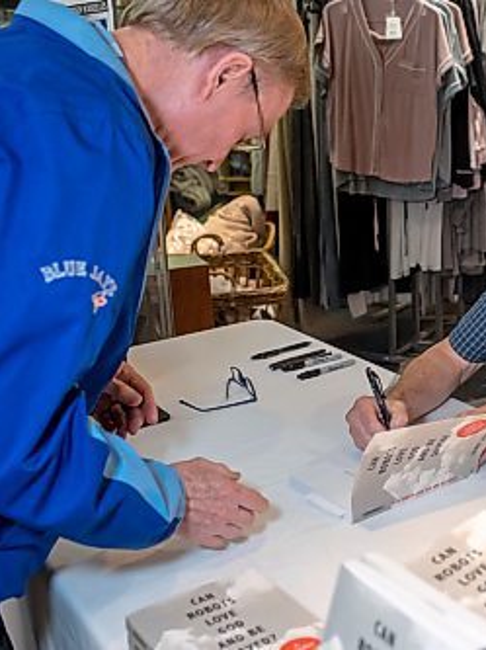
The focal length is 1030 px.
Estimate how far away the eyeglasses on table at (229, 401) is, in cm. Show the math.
Edges: (184, 407), (242, 370)
Actual span parallel to the image plane ~ 12.7 cm
Span in pixels = sqrt((242 - 184)**2 + (407 - 370)**2) = 69 px
Depth = focal length * actual span / span in pixels = 1030 * 12.7 / 69 = 189.6 cm
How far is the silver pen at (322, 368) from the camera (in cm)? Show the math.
Edges: (297, 378), (355, 360)
Actual span parallel to the image plane ~ 12.0 cm
Span in pixels = sqrt((355 - 297)**2 + (378 - 360)**2) = 61 px
Depth = focal length * actual span / span in pixels = 1030 * 12.0 / 61 = 202.6 cm
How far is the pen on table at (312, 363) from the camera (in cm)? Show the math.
Edges: (283, 370), (342, 354)
Actual span parallel to the image plane ~ 12.2 cm
Span in pixels = sqrt((342 - 283)**2 + (370 - 354)**2) = 61 px
Depth = focal length * actual span / span in pixels = 1030 * 12.2 / 61 = 206.0 cm
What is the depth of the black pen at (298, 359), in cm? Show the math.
Edges: (269, 369), (328, 352)
Actual span parallel to the image plane ~ 12.4 cm
Span in pixels = sqrt((328 - 269)**2 + (369 - 352)**2) = 61 px
Depth = focal length * actual span / span in pixels = 1030 * 12.4 / 61 = 209.4 cm
